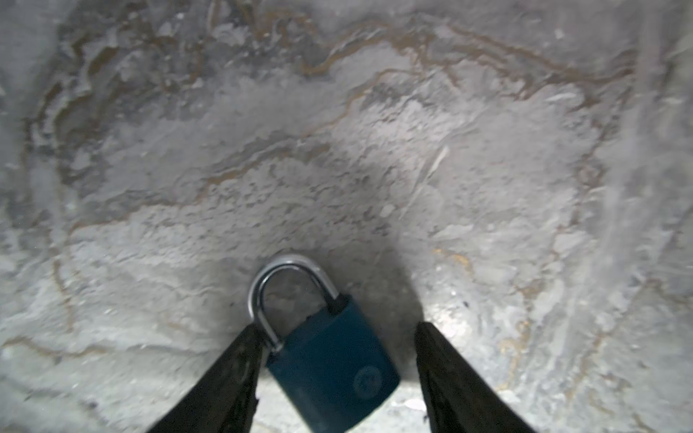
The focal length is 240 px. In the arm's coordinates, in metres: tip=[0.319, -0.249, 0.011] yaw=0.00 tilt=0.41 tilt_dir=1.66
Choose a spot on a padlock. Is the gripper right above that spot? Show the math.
Padlock: pixel (333, 370)
Where the gripper would land: (338, 342)
Offset right in the picture ≈ -0.001 m
Offset up in the picture ≈ -0.002 m
Picture right, in the arm's axes = (cos(yaw), sin(yaw)) = (cos(0.00), sin(0.00)) = (1.000, 0.000)
Picture up, in the arm's axes = (-sin(yaw), cos(yaw)) = (0.000, 1.000)
Move = offset right · picture right + offset up · picture up = -0.001 · (1.000, 0.000) + (-0.002) · (0.000, 1.000) = (-0.001, -0.002) m
Goal = tip + move = (0.319, -0.249) + (-0.001, -0.002) = (0.318, -0.251) m
Distance to move = √((-0.001)² + (-0.002)²) = 0.002 m
Lined up (within 0.02 m)? 0.002 < 0.02, so yes
